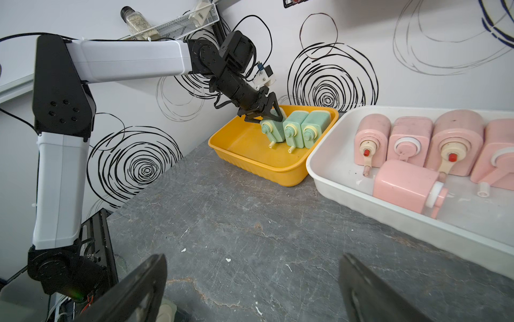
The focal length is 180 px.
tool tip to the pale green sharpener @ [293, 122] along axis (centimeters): 39.9
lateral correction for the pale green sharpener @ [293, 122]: right
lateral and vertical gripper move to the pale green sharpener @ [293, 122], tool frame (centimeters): right: 10.6 and down: 3.9
